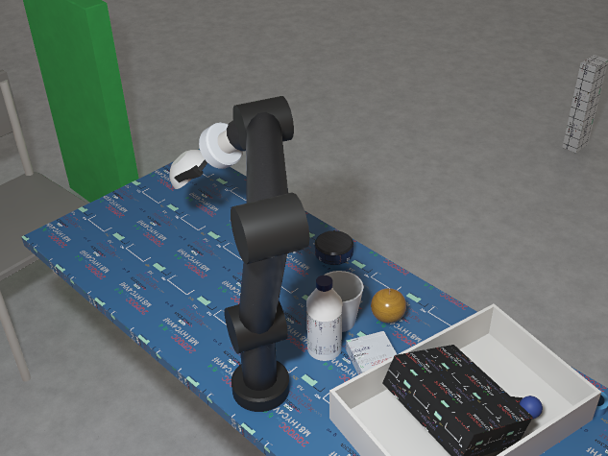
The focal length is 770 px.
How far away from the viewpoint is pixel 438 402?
1238 mm

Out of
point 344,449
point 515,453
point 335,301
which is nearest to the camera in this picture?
point 515,453

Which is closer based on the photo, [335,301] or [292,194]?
[292,194]

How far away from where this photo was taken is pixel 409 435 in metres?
1.32

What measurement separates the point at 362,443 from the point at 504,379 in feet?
1.04

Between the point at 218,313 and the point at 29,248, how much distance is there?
0.52 metres

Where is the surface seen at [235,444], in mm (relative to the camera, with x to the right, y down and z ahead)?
(-208, 663, 2364)

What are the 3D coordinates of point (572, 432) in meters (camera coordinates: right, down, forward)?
(0.463, 0.353, 1.320)

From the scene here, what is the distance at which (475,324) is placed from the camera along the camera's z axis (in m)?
1.46

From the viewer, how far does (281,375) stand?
1.39 meters

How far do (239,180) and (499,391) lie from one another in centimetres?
89.8

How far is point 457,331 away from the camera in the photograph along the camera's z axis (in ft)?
4.71

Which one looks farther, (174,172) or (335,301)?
(174,172)

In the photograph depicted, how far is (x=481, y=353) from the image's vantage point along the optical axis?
1.47m

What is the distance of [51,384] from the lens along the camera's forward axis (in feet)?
8.43

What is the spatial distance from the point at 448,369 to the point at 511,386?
0.16 metres

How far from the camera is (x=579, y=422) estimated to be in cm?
131.4
